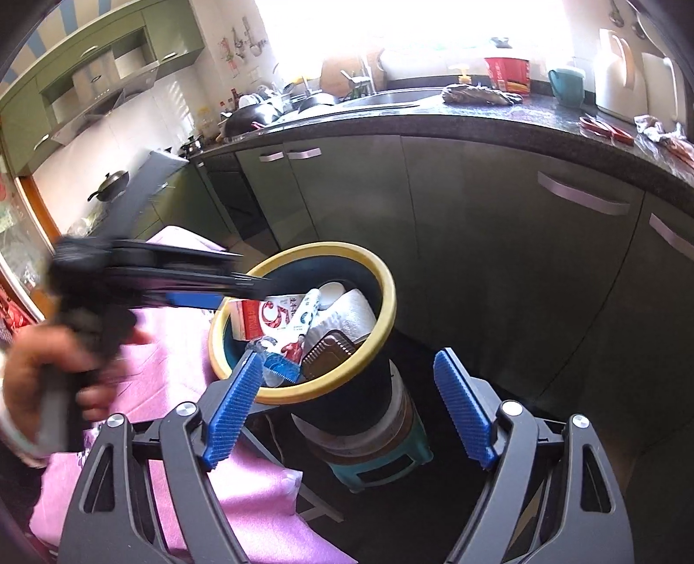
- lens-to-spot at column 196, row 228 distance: 66 inches
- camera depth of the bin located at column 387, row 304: 10 inches
